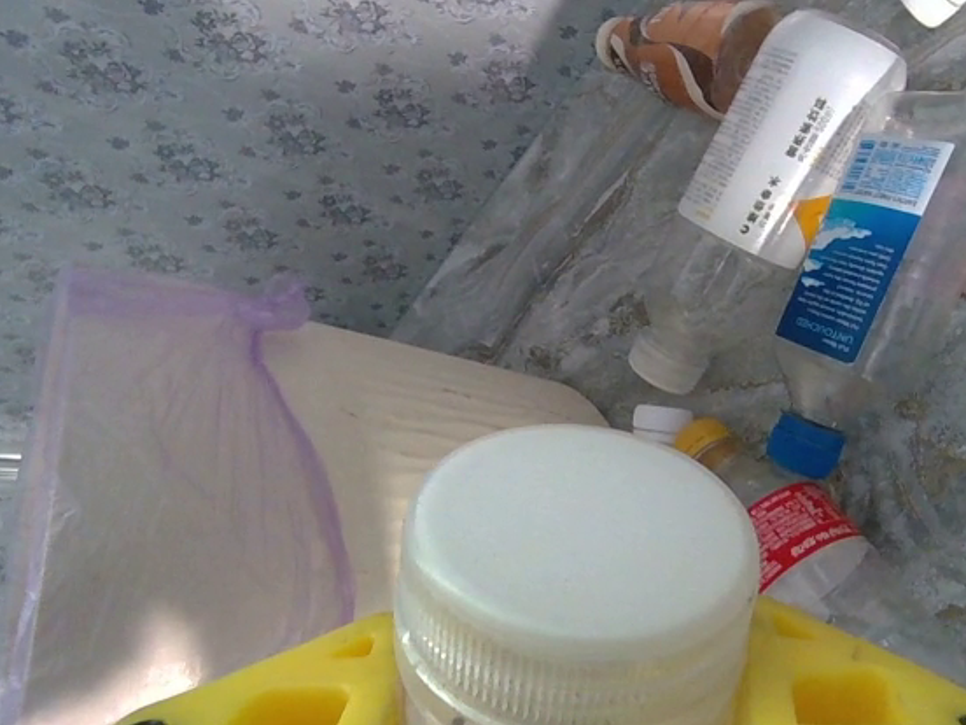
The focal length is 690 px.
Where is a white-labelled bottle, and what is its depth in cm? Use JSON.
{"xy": [753, 205], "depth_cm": 31.0}
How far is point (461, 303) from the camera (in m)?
0.626
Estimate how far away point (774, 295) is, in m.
0.366
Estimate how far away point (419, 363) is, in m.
0.383
